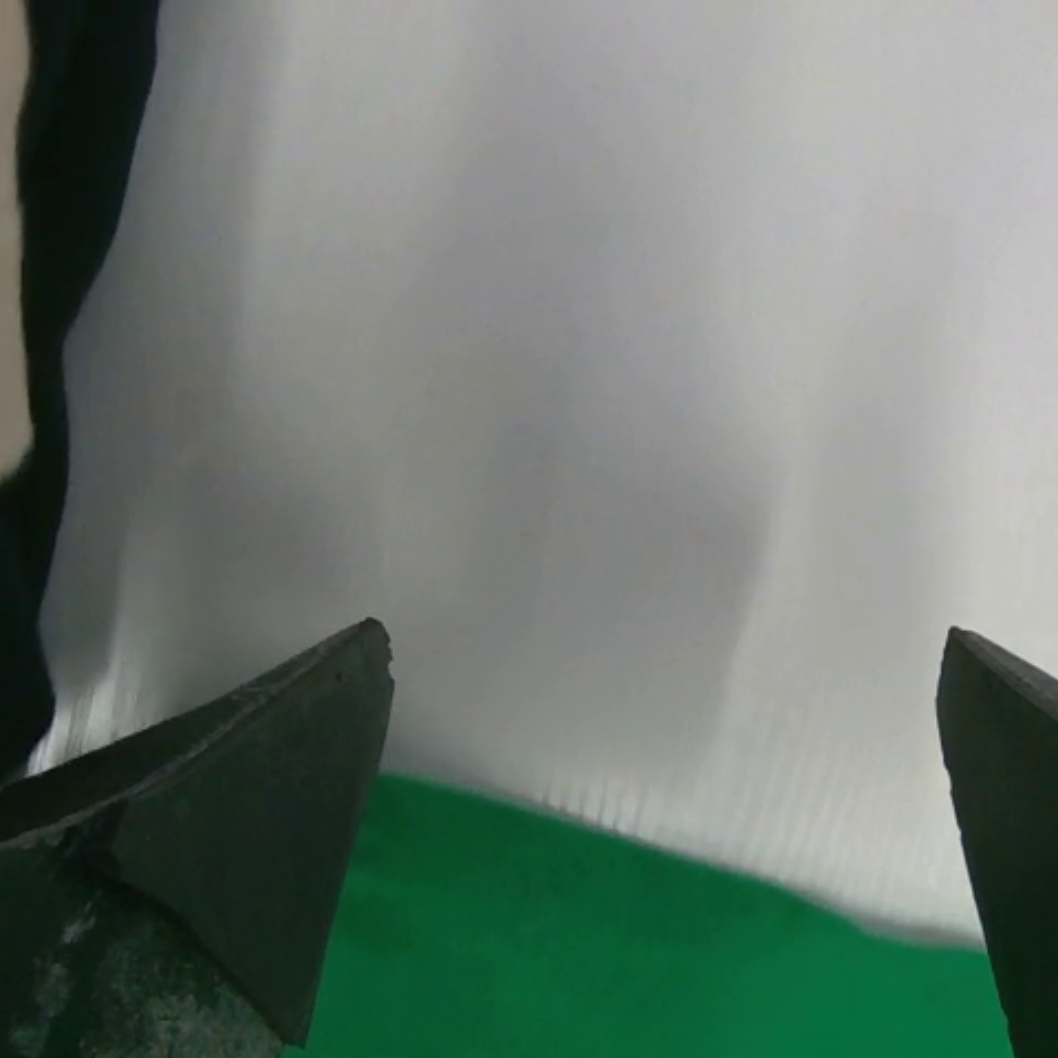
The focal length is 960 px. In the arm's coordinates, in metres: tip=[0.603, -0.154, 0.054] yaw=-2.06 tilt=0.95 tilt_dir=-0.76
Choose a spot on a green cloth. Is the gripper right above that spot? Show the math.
Green cloth: at (538, 942)
Where the gripper would land: (602, 632)
Gap right in the picture ≈ -0.011 m
Gap up in the picture ≈ -0.058 m
Picture right, in the arm's axes = (cos(yaw), sin(yaw)) = (cos(-2.06), sin(-2.06)) = (-0.470, -0.883)
Picture up, in the arm's axes = (-sin(yaw), cos(yaw)) = (0.883, -0.470)
Move = gap right × picture right + gap up × picture up = -0.011 × (-0.470, -0.883) + (-0.058) × (0.883, -0.470) = (-0.046, 0.037) m
New position = tip + move = (0.603, -0.154) + (-0.046, 0.037) = (0.557, -0.117) m
Distance to move = √((-0.046)² + 0.037²) = 0.059 m
Lined up (within 0.02 m)? 0.059 ≥ 0.02, so no
